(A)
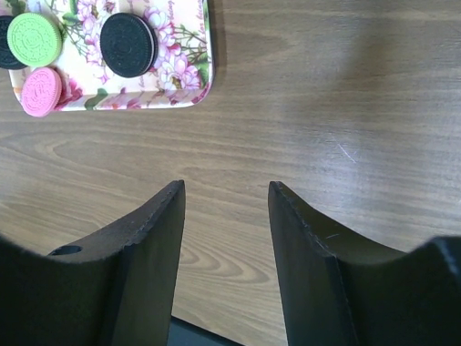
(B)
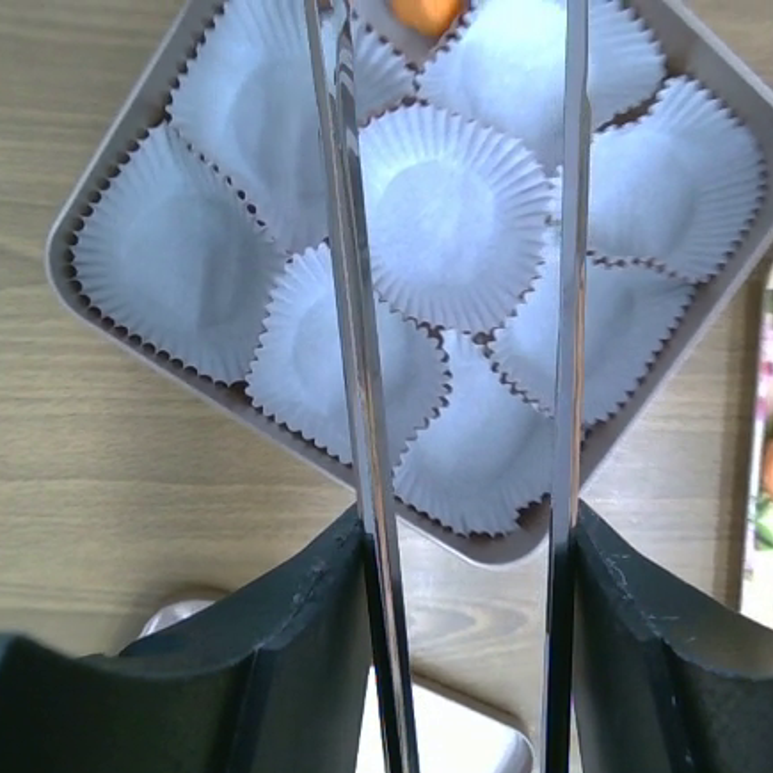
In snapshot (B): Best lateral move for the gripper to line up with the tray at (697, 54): right.
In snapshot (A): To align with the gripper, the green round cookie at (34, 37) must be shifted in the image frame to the right.
